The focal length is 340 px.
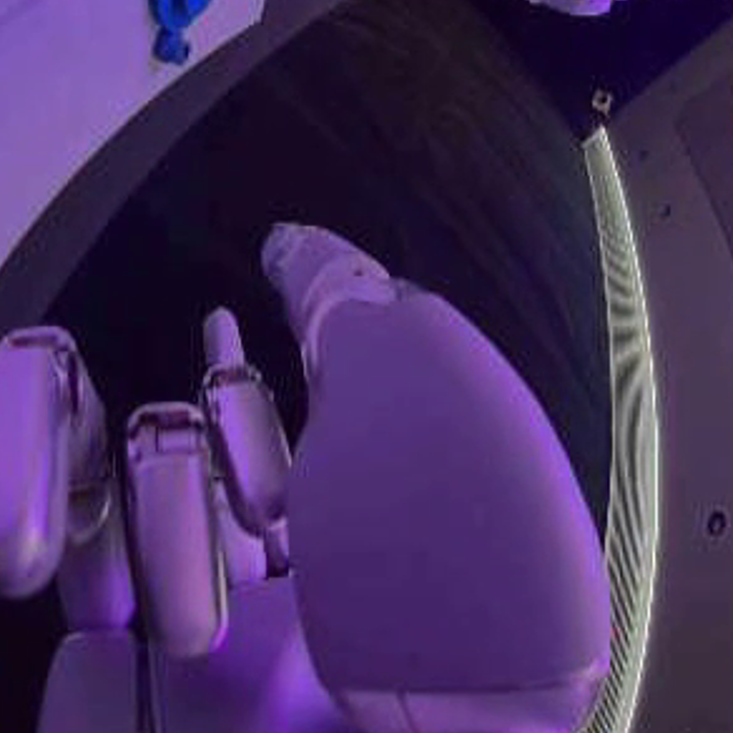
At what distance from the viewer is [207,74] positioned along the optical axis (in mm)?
269

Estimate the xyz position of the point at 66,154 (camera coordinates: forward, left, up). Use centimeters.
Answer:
(14.3, 18.5, 11.2)

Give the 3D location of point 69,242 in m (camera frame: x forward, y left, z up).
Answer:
(0.196, 0.234, 0.083)

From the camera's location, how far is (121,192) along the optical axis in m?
0.241

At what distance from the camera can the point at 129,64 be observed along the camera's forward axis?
0.154 metres

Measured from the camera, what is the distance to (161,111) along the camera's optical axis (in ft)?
0.770

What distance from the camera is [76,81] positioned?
119 mm

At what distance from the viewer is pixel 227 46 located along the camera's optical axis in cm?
27.1

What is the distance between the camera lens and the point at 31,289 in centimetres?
17.0

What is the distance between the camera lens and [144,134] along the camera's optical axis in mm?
228

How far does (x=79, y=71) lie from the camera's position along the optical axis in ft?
0.384

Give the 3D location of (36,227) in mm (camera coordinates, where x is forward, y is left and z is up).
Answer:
(150, 218, 79)
